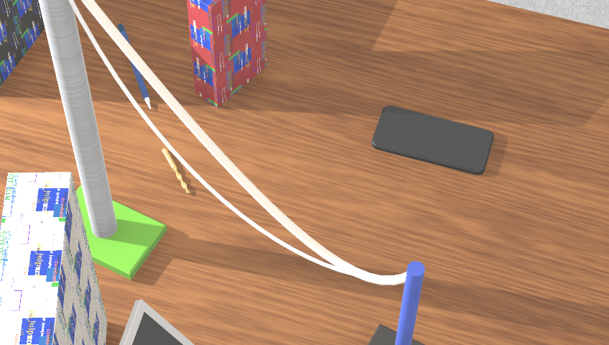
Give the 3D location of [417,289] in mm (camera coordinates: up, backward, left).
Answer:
(-109, -1120, -106)

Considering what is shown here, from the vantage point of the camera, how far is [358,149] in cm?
145.9

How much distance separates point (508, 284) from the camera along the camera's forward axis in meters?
1.35

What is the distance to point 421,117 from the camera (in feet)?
4.85

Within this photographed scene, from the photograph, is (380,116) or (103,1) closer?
(380,116)

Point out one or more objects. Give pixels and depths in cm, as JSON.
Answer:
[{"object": "pen", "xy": [136, 73], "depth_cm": 151.5}]

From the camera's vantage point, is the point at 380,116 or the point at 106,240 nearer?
the point at 106,240

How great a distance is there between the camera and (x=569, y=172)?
1.44 m

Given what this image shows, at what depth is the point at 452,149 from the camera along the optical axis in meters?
1.45

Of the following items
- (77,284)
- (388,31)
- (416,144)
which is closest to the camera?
(77,284)

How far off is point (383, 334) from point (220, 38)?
39.5 centimetres

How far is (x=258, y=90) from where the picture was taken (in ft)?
4.96

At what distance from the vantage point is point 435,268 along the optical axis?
1.36 metres

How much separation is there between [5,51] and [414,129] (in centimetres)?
51.7

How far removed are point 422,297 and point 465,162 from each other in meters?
0.19

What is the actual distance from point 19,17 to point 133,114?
18.8 centimetres

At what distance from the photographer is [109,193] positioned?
1.31m

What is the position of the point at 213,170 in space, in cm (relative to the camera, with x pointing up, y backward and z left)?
(0.2, -143.6, 10.9)
